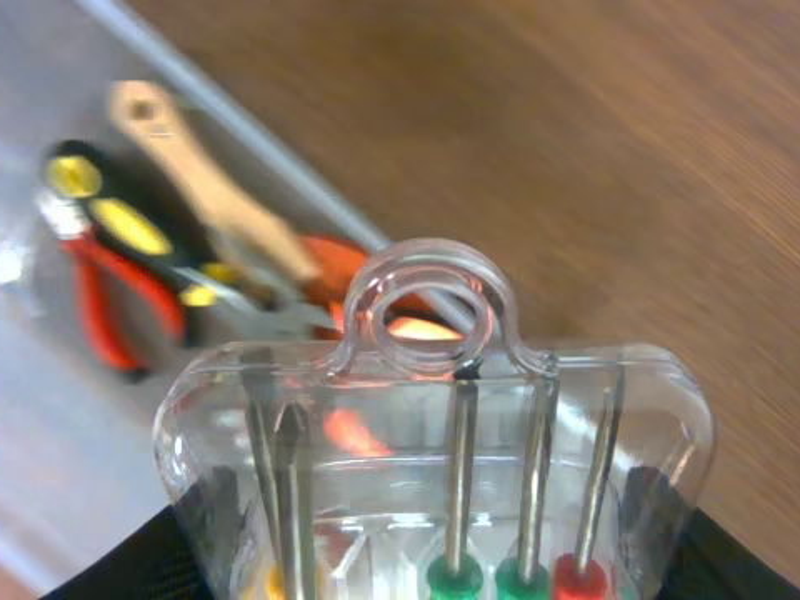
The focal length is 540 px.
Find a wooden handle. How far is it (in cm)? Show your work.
Location: (147, 115)
Endpoints: (116, 83), (303, 285)
Size in pixels = sqrt((303 - 116)^2 + (285 - 83)^2) = 275 px
Physical size: about 13.3 cm
Distance from the camera = focal length * physical size / size in pixels = 540 * 13.3 / 275 = 26.1 cm
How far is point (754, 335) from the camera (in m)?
0.279
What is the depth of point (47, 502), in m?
0.308
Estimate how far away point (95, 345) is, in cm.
29.7
